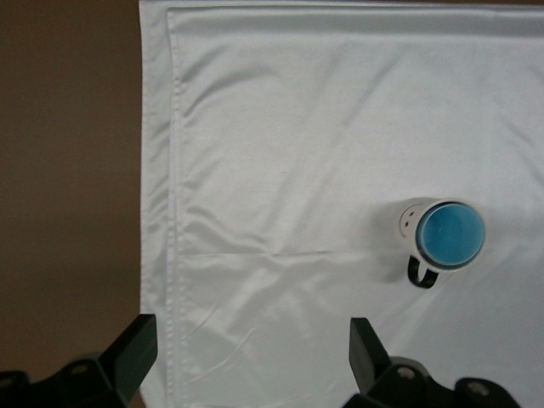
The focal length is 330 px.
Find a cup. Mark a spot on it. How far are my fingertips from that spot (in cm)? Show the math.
Where the fingertips would meet: at (253, 332), depth ≈ 16.4 cm
Cup: at (440, 231), depth ≈ 40.5 cm
Forward = object depth - fingertip depth = 40.5 - 16.4 = 24.1 cm
Right of the fingertips ≈ 21.6 cm
Down from the fingertips ≈ -3.3 cm
Total distance = √(forward² + right² + down²) = √(24.1² + 21.6² + (-3.3)²) = 32.5 cm
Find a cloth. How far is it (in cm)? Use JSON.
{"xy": [297, 118], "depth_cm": 48.1}
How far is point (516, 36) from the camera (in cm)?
46.4
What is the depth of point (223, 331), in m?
0.510
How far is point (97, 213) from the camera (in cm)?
50.1
